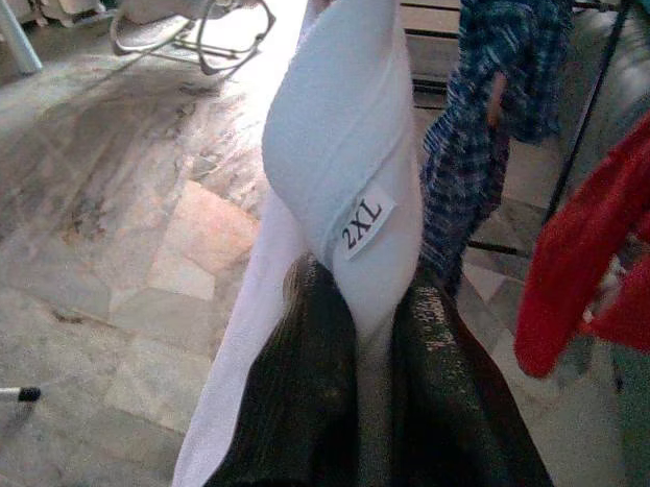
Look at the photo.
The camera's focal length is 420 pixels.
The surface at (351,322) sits 6.5 centimetres from the camera.
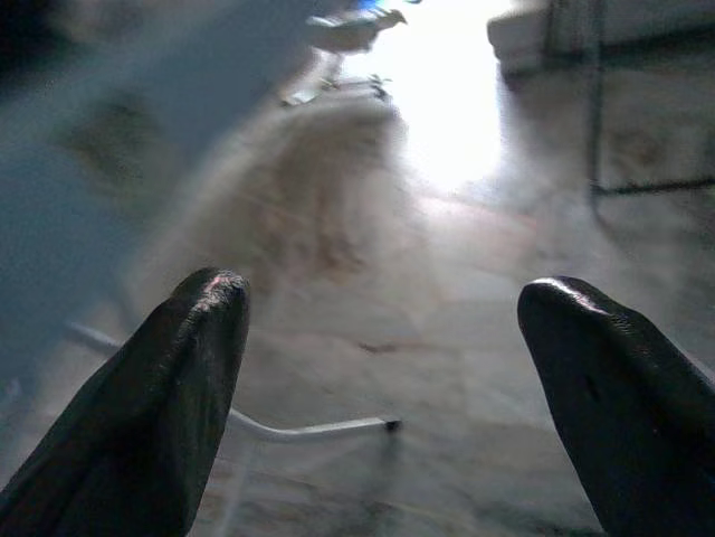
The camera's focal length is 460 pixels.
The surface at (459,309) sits 90.6 centimetres from the camera.
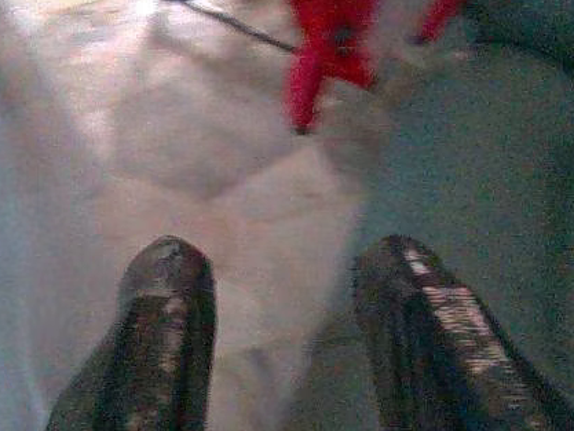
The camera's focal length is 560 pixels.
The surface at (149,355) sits 6.3 centimetres from the camera.
